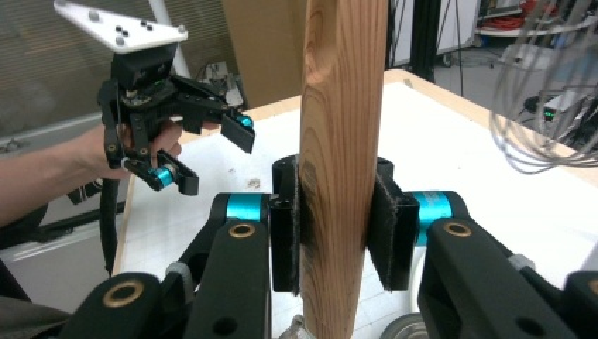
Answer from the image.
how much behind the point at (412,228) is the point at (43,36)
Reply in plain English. In this image, the point at (43,36) is behind the point at (412,228) by roughly 1986 millimeters.
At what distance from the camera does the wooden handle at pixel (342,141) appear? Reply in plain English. The wooden handle at pixel (342,141) is at a depth of 80 millimeters.
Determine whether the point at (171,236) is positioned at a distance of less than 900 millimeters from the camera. yes
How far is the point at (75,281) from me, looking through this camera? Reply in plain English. The camera is separated from the point at (75,281) by 1153 millimeters.
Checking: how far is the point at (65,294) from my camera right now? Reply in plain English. The point at (65,294) has a depth from the camera of 1118 millimeters.
